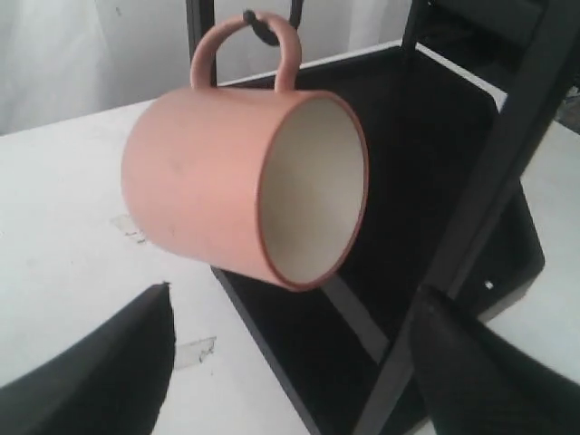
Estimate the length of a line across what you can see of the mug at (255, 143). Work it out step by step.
Real size ≈ 10.4 cm
Edges: (217, 266), (292, 28)
Apparent size = √((292 - 217)² + (266 - 28)²) = 250 px
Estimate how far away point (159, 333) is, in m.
0.10
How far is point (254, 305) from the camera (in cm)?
39.7
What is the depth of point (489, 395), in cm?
7.9
